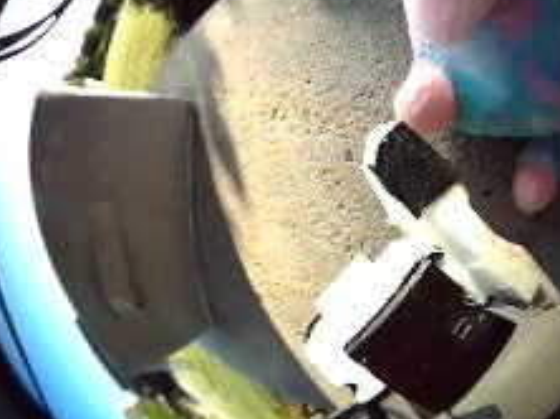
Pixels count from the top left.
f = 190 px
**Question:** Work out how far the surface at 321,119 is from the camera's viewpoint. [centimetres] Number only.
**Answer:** 10.4

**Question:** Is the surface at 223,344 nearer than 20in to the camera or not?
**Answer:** yes

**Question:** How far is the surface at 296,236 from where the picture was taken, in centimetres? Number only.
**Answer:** 13.7

